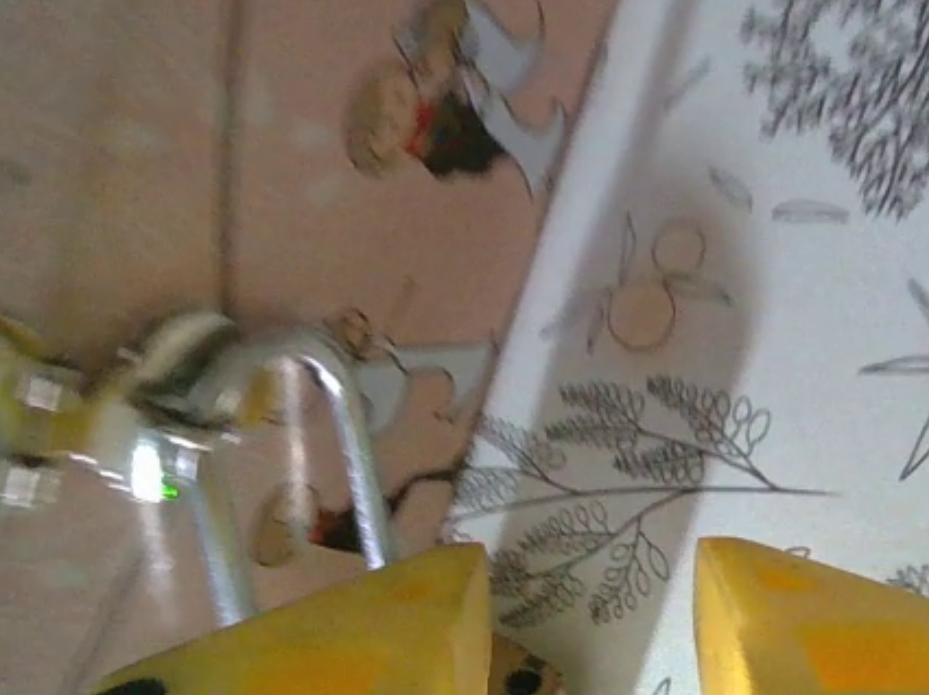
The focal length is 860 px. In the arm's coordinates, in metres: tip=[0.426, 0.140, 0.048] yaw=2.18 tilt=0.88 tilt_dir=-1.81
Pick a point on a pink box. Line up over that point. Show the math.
Pink box: pixel (95, 64)
Going straight down, the gripper lands at: (716, 549)
Offset right in the image ≈ -0.020 m
Offset up in the image ≈ 0.050 m
Image right, in the arm's axes = (cos(yaw), sin(yaw)) = (cos(2.18), sin(2.18)) = (-0.572, 0.820)
Image up, in the arm's axes = (-sin(yaw), cos(yaw)) = (-0.820, -0.572)
Move = offset right × image right + offset up × image up = -0.020 × (-0.572, 0.820) + 0.050 × (-0.820, -0.572) = (-0.030, -0.045) m
Goal = tip + move = (0.426, 0.140) + (-0.030, -0.045) = (0.396, 0.095) m
Distance to move = √((-0.030)² + (-0.045)²) = 0.054 m
Lined up before the move (within 0.02 m)? 0.054 ≥ 0.02, so no
